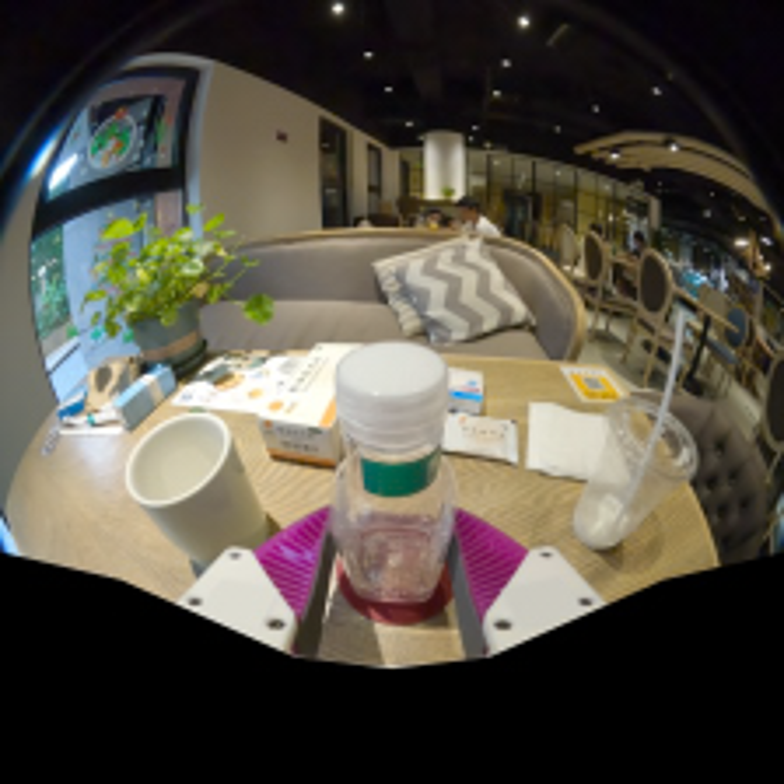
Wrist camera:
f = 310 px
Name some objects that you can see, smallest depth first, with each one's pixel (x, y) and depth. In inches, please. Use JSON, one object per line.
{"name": "clear plastic cup", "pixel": [607, 512], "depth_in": 6.7}
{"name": "white cup", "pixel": [187, 474], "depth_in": 7.7}
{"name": "white cardboard box", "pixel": [299, 425], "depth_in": 10.1}
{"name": "white napkin", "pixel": [558, 442], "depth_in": 11.7}
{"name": "white wet wipe packet", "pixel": [491, 439], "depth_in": 12.0}
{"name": "blue tissue box", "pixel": [155, 386], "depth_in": 13.8}
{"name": "white cardboard box", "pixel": [463, 386], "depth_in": 13.8}
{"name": "yellow card", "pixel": [589, 383], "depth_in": 16.0}
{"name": "gray chevron pillow", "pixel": [460, 295], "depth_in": 39.7}
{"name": "gray sofa", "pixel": [327, 288], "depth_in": 51.9}
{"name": "wooden chair", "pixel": [593, 285], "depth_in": 85.3}
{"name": "wooden chair", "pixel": [565, 243], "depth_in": 113.3}

